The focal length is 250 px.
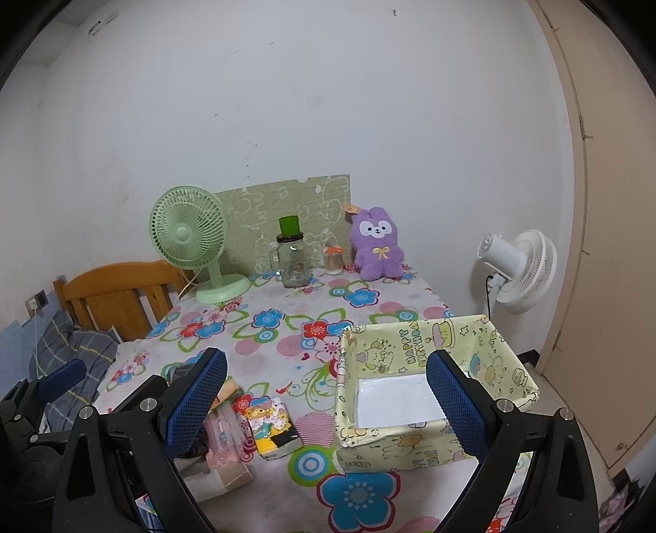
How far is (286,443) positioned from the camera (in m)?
0.237

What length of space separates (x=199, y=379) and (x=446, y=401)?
98 mm

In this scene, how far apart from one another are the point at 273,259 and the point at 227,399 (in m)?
0.548

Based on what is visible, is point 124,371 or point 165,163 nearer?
point 124,371

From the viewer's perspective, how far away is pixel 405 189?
722 millimetres

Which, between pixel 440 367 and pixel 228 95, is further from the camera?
pixel 228 95

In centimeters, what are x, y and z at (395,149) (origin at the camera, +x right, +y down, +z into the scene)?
(21.1, -40.2, 67.2)

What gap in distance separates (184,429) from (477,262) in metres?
0.978

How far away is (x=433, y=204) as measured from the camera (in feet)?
2.428

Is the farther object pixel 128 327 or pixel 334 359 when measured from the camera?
pixel 128 327

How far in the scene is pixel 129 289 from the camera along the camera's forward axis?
0.777 metres

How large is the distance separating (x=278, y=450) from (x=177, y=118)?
3.000 feet

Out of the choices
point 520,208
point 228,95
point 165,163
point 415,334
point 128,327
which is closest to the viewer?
point 415,334

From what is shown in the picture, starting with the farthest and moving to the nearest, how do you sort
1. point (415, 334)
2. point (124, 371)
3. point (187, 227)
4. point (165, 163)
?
point (165, 163) → point (187, 227) → point (124, 371) → point (415, 334)

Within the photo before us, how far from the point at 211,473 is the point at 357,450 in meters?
0.167

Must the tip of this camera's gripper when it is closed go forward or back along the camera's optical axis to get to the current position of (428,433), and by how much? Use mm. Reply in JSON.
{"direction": "forward", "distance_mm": 36}

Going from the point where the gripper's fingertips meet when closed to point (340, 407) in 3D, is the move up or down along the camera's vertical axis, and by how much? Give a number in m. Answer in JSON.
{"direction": "down", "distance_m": 0.072}

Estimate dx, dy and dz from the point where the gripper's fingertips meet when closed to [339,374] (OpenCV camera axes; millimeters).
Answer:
(12, 55, 105)

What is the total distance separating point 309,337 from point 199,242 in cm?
34.5

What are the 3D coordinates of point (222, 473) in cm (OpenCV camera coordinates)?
(-11.0, 20.5, 19.4)

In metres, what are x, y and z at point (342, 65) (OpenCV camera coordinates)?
(0.050, -0.658, 0.559)

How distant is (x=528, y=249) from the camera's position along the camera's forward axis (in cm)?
60.6

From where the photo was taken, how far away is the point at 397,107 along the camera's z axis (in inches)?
24.29

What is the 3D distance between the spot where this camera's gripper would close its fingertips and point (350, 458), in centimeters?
13.7

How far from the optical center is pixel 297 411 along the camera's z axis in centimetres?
30.7

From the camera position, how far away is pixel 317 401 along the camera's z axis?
32.0 cm

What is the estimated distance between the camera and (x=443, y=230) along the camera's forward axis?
0.772 m
